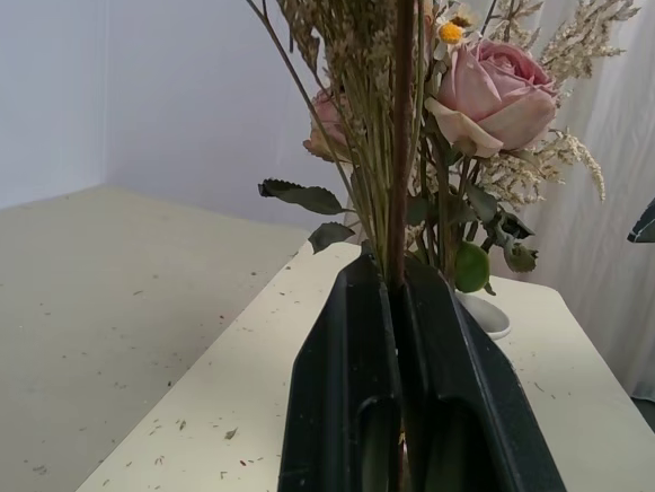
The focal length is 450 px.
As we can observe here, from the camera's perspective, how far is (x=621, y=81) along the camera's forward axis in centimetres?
109.1

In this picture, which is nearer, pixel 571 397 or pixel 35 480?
pixel 35 480

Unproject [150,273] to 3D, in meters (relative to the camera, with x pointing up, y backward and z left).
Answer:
(-0.031, -0.501, 0.197)

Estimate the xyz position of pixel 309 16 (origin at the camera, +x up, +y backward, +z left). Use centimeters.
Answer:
(4.5, -8.6, 0.3)

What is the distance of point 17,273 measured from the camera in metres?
0.454

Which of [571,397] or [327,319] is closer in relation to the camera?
[327,319]

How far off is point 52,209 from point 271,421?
1.714ft

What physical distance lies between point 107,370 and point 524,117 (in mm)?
330

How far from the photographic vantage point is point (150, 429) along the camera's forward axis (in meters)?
0.292

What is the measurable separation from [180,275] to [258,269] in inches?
3.83

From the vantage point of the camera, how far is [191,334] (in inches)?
15.84

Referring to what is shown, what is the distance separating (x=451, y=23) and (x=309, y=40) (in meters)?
0.102

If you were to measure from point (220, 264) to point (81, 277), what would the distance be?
0.499ft

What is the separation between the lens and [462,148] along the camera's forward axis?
17.3 cm

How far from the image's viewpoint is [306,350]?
69 mm

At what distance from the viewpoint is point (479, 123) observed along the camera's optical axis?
16.1 cm

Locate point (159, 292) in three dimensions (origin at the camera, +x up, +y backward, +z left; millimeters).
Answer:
(-49, -463, 173)

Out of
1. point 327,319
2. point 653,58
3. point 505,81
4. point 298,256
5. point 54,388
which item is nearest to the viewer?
point 327,319

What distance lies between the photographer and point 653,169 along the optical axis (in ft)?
3.699

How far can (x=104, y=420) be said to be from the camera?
0.293 meters

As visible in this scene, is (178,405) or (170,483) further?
(178,405)

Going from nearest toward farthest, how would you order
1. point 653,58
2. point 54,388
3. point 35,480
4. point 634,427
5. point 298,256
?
point 35,480 → point 54,388 → point 634,427 → point 298,256 → point 653,58

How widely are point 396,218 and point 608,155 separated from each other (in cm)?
131.1
